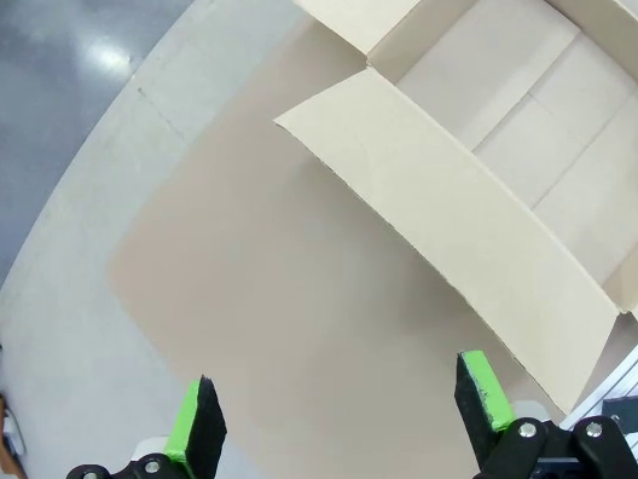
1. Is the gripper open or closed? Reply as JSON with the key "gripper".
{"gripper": "open"}
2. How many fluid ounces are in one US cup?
8 fluid ounces
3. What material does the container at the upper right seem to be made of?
It seems to be made of cardboard.
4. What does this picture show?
A robot gripper's two green-and-black fingers are held over a pale surface with a brown area on it, next to an open box with its flaps spread.
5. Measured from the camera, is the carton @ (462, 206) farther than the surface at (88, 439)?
no
